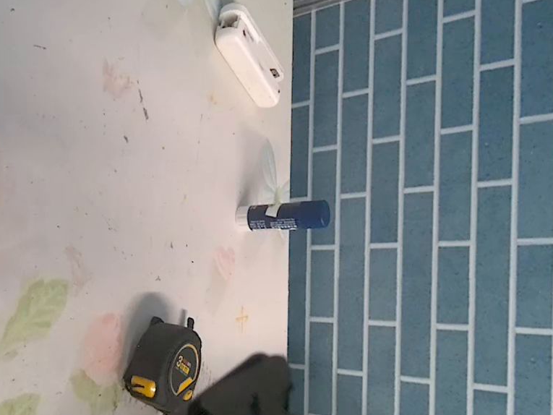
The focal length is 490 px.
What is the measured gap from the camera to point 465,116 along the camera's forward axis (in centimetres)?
60.5

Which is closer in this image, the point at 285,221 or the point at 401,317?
the point at 285,221

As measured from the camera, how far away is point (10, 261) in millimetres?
276

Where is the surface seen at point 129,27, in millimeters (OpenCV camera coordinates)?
(-114, -124, 382)

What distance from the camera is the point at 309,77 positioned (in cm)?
68.8

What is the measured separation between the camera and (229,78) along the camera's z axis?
511 mm

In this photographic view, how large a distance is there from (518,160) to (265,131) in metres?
0.287

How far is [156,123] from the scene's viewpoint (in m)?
0.404

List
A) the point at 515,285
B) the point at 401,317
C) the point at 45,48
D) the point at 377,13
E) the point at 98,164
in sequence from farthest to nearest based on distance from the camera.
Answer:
1. the point at 377,13
2. the point at 401,317
3. the point at 515,285
4. the point at 98,164
5. the point at 45,48

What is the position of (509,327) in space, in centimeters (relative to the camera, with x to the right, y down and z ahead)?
(26.4, 13.3, 56.3)

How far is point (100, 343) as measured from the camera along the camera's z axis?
1.094 feet

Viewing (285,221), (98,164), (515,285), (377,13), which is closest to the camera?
(98,164)

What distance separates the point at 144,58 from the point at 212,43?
105 mm

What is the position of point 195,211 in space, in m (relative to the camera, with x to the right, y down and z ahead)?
(-0.077, 0.007, 0.449)

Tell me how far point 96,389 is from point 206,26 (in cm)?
32.0

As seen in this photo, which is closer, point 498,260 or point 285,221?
point 285,221

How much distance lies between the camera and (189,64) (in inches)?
17.70

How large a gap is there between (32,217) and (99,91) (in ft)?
0.335

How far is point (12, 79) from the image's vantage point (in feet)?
0.944

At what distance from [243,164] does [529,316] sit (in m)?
0.357

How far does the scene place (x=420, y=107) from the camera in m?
0.626

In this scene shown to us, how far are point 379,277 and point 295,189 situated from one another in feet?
0.528

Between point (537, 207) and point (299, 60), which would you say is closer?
point (537, 207)
